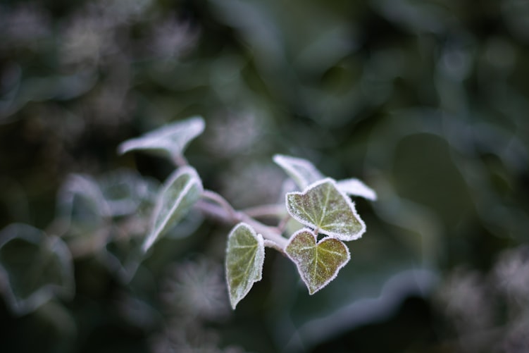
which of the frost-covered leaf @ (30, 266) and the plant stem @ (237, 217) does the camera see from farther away the frost-covered leaf
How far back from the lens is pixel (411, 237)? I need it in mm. 468 mm
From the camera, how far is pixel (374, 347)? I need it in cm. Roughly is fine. 49 cm
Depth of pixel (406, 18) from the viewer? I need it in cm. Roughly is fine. 54 cm
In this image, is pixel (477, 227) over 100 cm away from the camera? no
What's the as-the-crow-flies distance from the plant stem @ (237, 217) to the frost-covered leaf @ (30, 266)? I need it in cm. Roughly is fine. 12 cm
